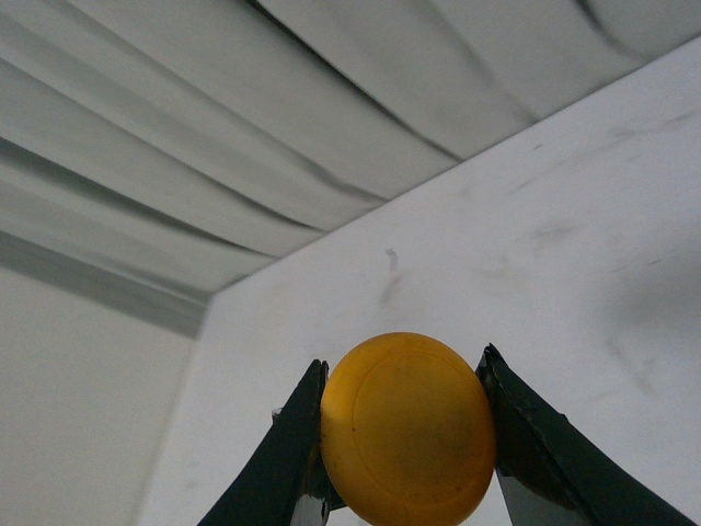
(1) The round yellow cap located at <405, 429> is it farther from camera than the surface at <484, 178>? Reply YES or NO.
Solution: NO
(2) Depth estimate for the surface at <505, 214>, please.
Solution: 38.4cm
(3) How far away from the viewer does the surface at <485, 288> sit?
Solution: 36.7cm
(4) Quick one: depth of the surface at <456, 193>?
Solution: 44.5cm
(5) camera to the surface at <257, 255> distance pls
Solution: 68.5cm
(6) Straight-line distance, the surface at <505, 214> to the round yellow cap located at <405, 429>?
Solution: 33.8cm
